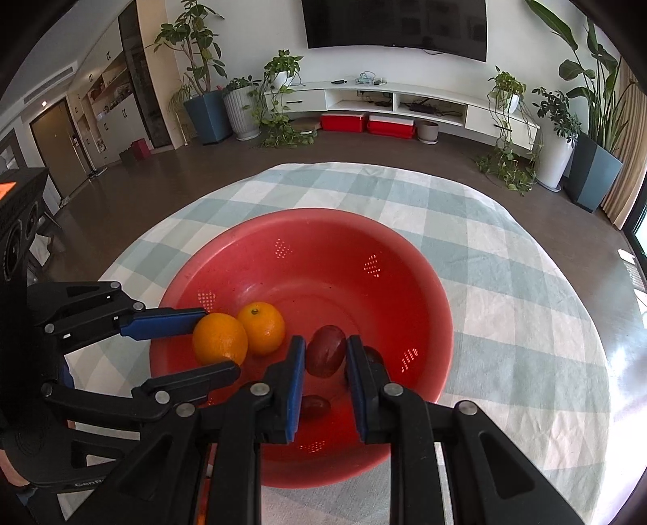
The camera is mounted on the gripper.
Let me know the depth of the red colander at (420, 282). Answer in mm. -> 152 millimetres.
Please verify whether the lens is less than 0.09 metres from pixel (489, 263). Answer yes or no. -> No.
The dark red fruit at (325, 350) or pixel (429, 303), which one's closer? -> The dark red fruit at (325, 350).
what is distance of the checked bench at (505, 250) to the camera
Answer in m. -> 0.232 metres.
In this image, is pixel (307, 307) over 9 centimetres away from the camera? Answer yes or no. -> Yes.
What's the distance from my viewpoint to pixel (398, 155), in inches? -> 55.4 inches.
